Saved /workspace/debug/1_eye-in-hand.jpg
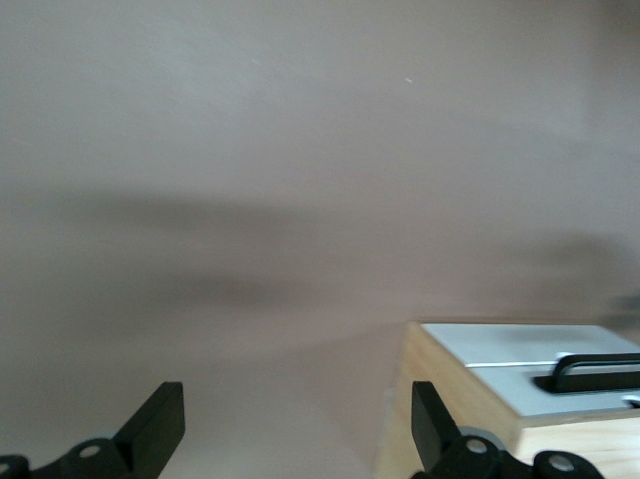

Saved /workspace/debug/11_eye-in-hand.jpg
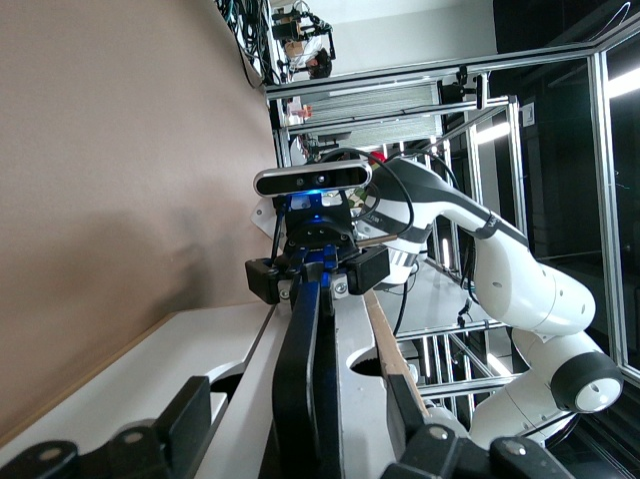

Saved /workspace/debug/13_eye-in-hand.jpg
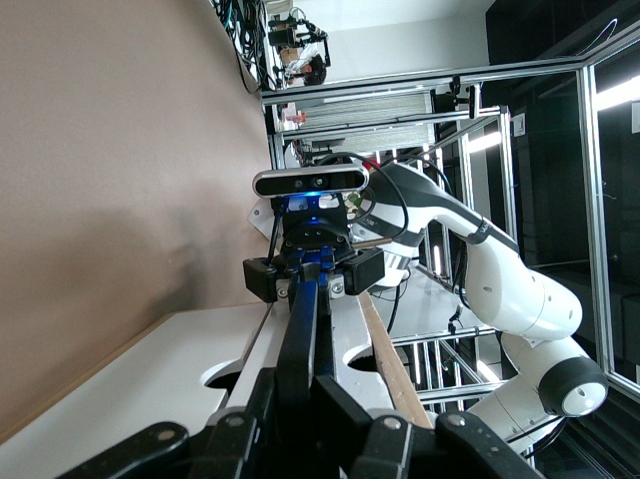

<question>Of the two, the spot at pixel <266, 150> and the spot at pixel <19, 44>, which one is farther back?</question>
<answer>The spot at pixel <266, 150>.</answer>
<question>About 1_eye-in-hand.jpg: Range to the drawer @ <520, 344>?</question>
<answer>19.3 inches.</answer>
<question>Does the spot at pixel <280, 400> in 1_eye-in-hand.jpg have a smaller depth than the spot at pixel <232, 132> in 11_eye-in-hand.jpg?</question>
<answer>Yes.</answer>
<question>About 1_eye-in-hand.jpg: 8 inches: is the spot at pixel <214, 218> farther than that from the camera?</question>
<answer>Yes.</answer>
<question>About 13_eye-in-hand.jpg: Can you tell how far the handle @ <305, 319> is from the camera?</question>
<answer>7.3 inches.</answer>
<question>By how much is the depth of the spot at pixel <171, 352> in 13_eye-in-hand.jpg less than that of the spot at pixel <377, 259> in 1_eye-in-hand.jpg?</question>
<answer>7.3 inches.</answer>
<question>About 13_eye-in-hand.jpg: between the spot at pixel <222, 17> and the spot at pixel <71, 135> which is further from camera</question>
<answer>The spot at pixel <222, 17>.</answer>
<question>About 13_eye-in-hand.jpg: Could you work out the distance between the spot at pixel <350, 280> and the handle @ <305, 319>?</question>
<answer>4.7 inches.</answer>
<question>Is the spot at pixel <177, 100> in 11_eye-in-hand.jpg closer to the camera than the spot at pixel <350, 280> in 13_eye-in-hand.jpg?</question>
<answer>No.</answer>
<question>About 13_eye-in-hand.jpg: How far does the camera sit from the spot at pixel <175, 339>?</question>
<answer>12.2 inches.</answer>
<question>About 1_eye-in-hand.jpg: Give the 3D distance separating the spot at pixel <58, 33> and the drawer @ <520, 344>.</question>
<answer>23.1 inches.</answer>
